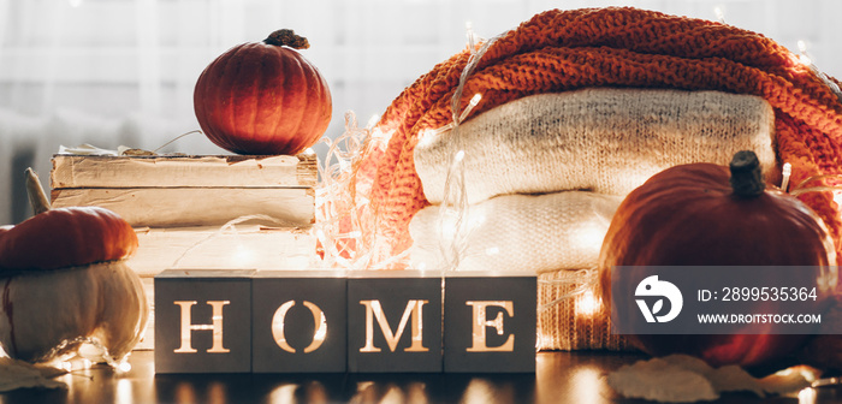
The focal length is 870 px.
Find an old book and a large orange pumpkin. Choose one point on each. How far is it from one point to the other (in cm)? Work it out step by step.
Old book: pixel (190, 188), depth ≈ 69.7 cm
Large orange pumpkin: pixel (717, 238), depth ≈ 54.0 cm
Difference in the image plane ≈ 37.1 cm
Depth difference = 69.7 - 54.0 = 15.7 cm
Straight-line distance = sqrt(difference in the image plane^2 + depth difference^2) = sqrt(37.1^2 + 15.7^2) = 40.3 cm
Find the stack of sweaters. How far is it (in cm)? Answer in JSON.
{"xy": [568, 185], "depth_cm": 68.5}
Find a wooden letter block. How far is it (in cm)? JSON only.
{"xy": [203, 321], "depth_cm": 58.1}
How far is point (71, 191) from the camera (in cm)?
68.7
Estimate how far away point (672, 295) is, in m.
0.553
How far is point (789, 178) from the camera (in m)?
0.642
